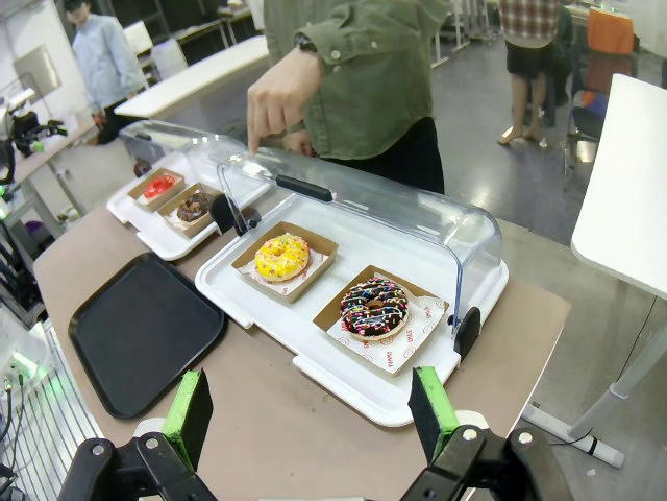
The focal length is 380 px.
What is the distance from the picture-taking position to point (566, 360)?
1.156m

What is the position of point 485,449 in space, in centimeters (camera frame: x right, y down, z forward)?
(4.1, 5.1, 8.7)

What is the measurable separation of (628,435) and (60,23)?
582.5 centimetres

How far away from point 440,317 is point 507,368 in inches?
4.52

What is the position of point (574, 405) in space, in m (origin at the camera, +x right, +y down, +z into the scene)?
(0.822, 0.502, 1.031)

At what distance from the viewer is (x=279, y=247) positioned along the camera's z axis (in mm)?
635

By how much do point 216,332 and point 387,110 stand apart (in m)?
0.571

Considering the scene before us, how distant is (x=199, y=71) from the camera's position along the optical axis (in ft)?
5.910

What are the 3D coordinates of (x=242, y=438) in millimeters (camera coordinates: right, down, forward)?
(-119, 235, 442)

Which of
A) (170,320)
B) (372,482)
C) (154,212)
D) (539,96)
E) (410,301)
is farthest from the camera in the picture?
(539,96)

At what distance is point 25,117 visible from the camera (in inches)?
28.38

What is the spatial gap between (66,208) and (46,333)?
2.947 metres

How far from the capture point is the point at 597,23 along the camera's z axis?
1538 millimetres

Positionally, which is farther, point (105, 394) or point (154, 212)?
point (154, 212)

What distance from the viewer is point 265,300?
60.1 centimetres

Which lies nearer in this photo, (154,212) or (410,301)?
(410,301)

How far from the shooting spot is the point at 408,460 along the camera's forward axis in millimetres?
386

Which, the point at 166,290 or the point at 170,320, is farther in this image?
the point at 166,290

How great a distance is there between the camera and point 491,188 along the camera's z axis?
2050 mm

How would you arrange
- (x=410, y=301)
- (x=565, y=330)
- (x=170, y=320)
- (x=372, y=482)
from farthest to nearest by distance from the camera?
(x=565, y=330), (x=170, y=320), (x=410, y=301), (x=372, y=482)

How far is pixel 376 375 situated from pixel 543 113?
8.095 ft

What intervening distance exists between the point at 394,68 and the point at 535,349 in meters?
0.592

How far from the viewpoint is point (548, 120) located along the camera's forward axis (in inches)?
94.08
